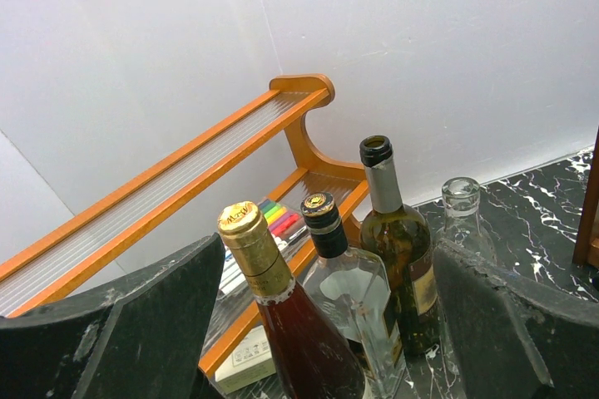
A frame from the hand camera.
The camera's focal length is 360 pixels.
Input: Give the pixel coordinates of the gold-foiled red bottle. Answer in JSON.
Output: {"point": [272, 291]}
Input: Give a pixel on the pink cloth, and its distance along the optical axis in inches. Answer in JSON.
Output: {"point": null, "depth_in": null}
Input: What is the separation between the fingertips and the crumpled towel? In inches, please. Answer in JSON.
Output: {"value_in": null}
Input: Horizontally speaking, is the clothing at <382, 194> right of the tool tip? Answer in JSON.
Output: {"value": null}
